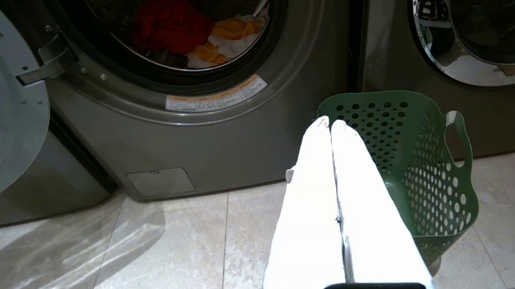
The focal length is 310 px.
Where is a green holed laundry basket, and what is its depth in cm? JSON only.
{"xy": [399, 122], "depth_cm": 79.4}
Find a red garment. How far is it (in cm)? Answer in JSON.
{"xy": [172, 28], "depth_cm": 91.2}
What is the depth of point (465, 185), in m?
0.566
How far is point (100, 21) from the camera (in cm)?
66.7
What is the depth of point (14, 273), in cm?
82.1
